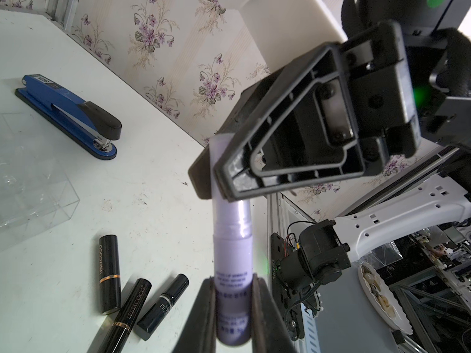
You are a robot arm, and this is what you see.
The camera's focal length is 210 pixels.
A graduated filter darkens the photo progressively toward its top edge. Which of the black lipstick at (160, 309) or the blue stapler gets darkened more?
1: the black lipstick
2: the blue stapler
2: the blue stapler
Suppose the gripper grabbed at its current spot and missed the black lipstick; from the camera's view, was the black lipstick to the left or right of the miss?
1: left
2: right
1: left
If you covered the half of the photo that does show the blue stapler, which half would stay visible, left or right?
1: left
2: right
2: right
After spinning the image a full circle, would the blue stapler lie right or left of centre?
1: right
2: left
2: left
